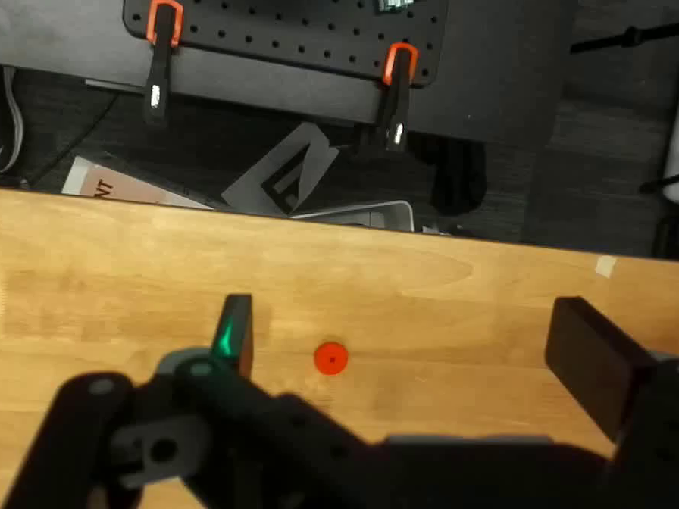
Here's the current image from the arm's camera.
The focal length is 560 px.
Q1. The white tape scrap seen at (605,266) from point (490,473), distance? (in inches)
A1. roughly 26.2 inches

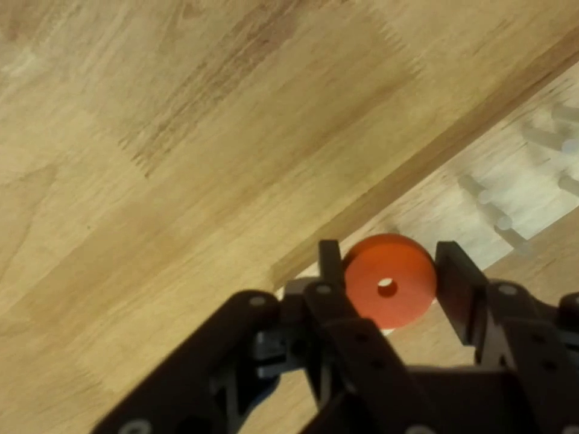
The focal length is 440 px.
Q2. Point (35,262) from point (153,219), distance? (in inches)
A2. roughly 2.9 inches

